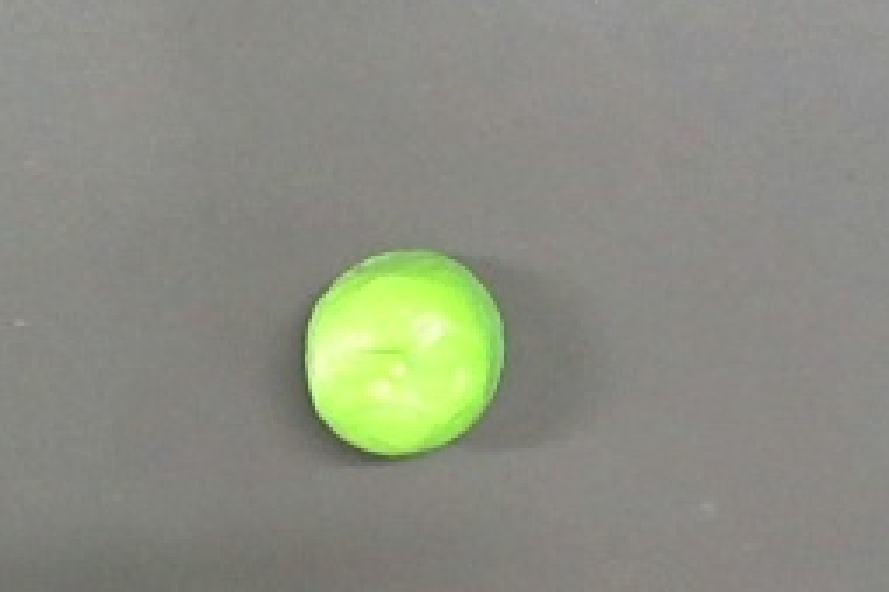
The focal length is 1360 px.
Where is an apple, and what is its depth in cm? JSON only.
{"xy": [400, 355], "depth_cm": 48.6}
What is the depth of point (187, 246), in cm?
54.5
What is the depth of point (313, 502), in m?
0.569
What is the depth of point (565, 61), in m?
0.531
